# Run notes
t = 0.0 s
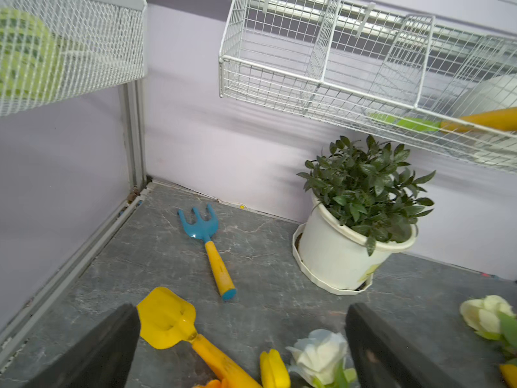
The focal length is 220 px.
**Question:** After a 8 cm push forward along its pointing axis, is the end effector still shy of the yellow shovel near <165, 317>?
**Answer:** Yes

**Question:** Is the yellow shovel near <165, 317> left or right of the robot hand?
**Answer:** left

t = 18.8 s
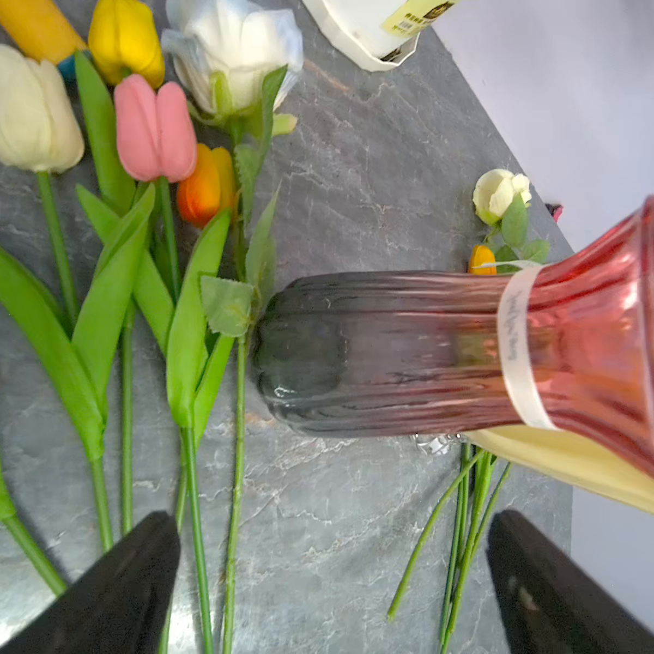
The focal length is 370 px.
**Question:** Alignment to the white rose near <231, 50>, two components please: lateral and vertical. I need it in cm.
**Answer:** left by 5.0 / up by 12.0

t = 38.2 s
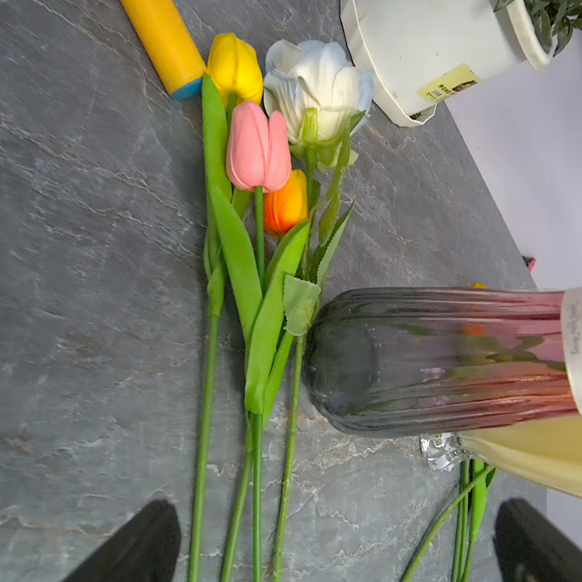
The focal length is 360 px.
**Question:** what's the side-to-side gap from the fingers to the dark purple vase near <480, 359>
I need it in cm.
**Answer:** right by 8.0

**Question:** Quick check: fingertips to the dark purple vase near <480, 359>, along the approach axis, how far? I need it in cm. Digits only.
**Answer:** 10.0

